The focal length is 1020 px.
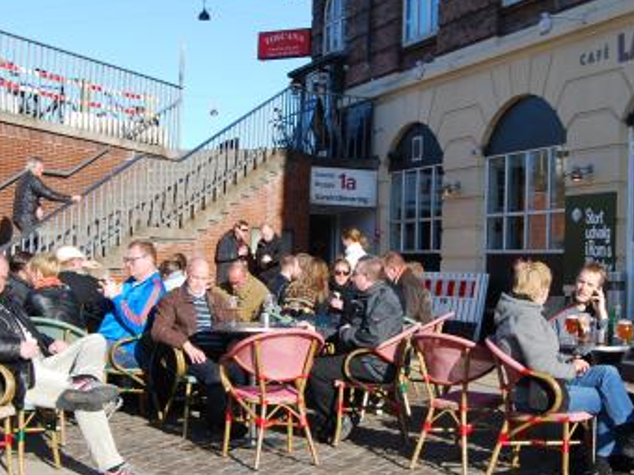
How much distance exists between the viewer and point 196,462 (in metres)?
7.11

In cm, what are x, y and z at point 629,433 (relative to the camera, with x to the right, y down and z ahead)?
(198, 124, 654)

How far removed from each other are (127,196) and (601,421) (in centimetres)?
1189

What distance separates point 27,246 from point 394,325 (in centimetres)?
975

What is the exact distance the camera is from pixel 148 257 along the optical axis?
8.93 metres

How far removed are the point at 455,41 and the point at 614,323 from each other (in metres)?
10.4

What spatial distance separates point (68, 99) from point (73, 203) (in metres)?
5.95

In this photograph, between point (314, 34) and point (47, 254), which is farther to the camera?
point (314, 34)

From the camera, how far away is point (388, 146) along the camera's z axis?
1942cm

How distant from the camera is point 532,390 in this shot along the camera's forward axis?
6328mm

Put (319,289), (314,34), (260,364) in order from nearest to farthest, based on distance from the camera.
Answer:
1. (260,364)
2. (319,289)
3. (314,34)

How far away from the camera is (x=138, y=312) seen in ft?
29.4

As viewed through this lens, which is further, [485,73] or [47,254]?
[485,73]

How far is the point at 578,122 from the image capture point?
14293 mm

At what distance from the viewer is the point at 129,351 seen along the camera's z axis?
9.06m

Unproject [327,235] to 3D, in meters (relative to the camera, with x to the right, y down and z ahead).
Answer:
(0.21, -0.04, 21.45)

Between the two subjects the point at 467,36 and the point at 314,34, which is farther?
the point at 314,34

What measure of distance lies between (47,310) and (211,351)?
1.71 meters

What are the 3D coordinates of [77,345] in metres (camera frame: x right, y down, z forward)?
(-1.58, 0.71, 6.69)

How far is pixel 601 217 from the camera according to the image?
1373 centimetres

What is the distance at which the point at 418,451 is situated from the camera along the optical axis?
6929mm

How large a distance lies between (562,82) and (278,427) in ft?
27.2

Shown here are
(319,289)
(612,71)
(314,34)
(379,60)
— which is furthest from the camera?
(314,34)
